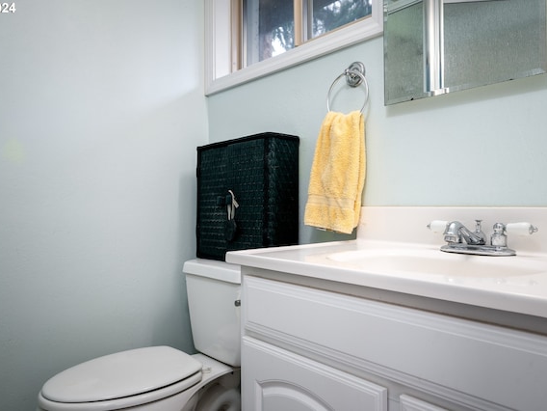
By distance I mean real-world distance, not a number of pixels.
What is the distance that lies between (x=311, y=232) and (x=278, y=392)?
24.8 inches

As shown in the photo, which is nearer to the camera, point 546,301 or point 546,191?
point 546,301

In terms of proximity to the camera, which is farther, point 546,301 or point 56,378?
point 56,378

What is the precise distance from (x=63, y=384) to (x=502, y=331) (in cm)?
107

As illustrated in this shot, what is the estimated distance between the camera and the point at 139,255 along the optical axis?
4.97 feet

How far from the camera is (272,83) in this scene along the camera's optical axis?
1.48m

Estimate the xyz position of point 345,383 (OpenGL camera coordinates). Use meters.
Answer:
(0.12, -0.31, -0.65)

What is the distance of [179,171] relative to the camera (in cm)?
165

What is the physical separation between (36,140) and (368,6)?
126cm

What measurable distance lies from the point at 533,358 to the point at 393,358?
192mm

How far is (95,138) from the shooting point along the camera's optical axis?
1414 millimetres

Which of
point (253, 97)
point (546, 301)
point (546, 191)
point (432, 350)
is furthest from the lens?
point (253, 97)

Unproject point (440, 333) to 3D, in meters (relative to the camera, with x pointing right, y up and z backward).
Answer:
(0.24, -0.18, -0.53)

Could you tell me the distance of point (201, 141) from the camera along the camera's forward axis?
175 cm

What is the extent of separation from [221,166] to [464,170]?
855 mm

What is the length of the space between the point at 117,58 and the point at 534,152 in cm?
144

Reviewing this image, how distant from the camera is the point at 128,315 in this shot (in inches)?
58.2

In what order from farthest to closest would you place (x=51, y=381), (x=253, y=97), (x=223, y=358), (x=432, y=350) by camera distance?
(x=253, y=97) > (x=223, y=358) > (x=51, y=381) > (x=432, y=350)

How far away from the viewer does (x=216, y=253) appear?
1.48 meters

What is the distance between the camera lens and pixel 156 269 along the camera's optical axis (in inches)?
61.4

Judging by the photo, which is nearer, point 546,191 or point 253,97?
point 546,191

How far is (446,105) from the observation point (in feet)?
3.26

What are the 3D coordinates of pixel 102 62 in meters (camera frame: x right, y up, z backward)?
(-0.65, 0.54, -1.44)
